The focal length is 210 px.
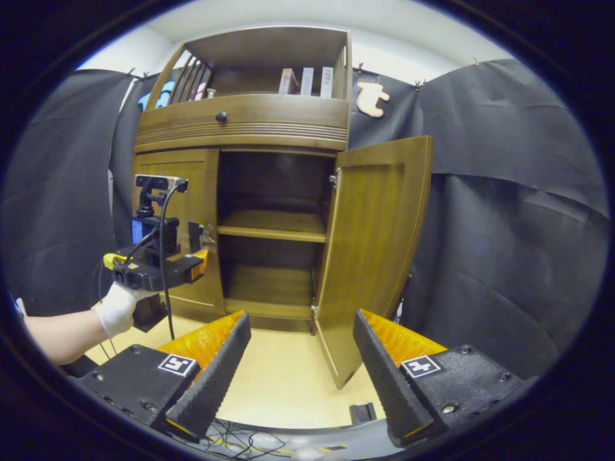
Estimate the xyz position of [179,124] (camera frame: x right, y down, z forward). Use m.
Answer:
(-0.310, -0.299, 0.360)

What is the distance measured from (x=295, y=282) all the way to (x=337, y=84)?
2.657 feet

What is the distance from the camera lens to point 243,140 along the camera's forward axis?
0.39 meters

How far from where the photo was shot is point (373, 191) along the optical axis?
284 mm

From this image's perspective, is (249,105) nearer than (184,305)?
Yes

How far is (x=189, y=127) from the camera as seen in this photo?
36.7 cm

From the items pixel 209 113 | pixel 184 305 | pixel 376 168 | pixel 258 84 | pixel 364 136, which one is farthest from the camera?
pixel 364 136

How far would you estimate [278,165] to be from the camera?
733 millimetres

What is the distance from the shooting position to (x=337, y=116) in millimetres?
391

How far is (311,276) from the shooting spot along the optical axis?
2.640 ft

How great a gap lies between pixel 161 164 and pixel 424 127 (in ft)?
4.20

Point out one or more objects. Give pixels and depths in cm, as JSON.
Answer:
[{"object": "floor", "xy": [282, 384], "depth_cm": 37.4}]

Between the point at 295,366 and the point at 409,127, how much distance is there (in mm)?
1374

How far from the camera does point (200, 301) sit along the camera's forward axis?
0.53m

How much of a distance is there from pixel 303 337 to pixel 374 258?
0.47 m

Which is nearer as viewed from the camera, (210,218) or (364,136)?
(210,218)

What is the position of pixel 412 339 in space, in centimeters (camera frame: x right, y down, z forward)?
(6.2, 7.2, 9.2)

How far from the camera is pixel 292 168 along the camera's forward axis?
0.74 m
